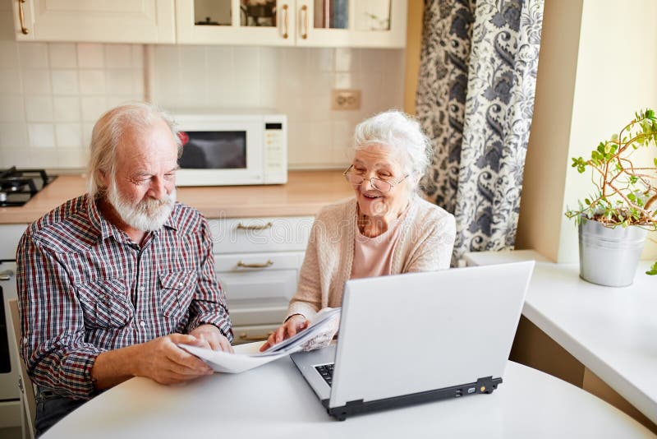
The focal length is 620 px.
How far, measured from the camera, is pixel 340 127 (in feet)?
9.83

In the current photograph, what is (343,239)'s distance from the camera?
1793 millimetres

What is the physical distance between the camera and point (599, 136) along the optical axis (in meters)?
1.91

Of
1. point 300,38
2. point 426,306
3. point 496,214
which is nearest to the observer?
point 426,306

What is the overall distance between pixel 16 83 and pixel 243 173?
3.53 feet

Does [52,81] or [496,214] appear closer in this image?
[496,214]

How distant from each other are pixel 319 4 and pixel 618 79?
120 centimetres

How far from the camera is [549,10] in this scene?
2.01 metres

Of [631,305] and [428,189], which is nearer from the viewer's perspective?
[631,305]

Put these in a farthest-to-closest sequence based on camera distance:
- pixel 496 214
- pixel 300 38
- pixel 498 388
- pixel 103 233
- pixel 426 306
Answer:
1. pixel 300 38
2. pixel 496 214
3. pixel 103 233
4. pixel 498 388
5. pixel 426 306

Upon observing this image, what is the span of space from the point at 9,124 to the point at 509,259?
2184 millimetres

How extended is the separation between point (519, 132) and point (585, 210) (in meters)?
0.38

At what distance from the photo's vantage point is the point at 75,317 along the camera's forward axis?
1.49m

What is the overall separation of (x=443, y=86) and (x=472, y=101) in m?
0.28

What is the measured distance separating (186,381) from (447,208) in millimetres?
1429

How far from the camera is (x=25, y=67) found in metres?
2.67

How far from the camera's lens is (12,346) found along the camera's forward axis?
7.45 feet

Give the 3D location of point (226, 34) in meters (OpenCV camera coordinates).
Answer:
(-0.41, -0.74, 2.47)

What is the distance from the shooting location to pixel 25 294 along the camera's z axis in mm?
1452

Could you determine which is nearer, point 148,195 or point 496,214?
point 148,195

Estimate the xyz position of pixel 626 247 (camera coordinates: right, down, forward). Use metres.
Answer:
(0.83, 0.08, 1.72)

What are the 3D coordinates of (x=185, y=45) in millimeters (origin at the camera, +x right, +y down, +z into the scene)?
(-644, -781, 2770)

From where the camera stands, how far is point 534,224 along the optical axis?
214cm
